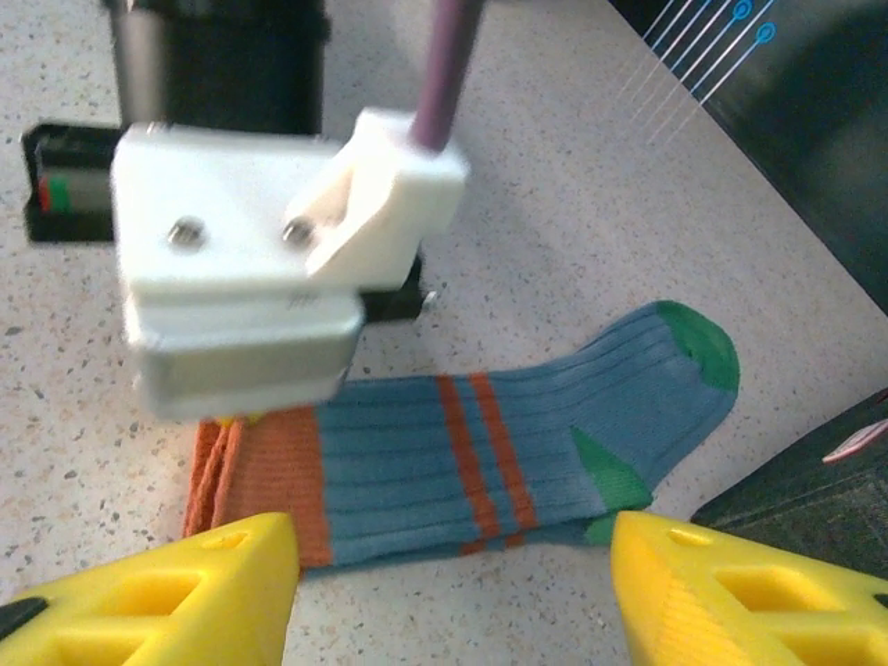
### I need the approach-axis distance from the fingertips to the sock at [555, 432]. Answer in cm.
Counting only the direction the gripper points, the sock at [555, 432] is ahead of the jaw tips by 15.5cm.

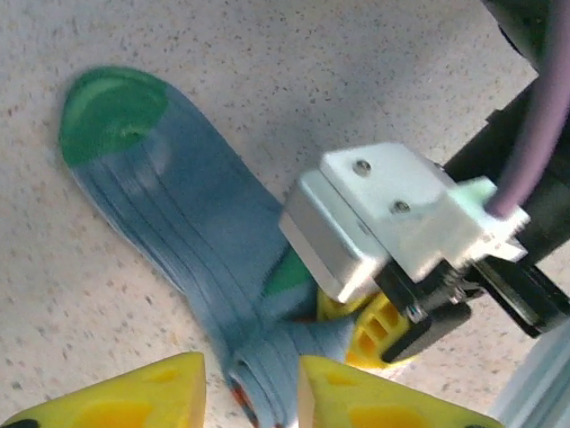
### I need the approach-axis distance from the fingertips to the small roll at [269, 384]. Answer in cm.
Counting only the direction the gripper points, the small roll at [269, 384] is ahead of the jaw tips by 8.8cm.

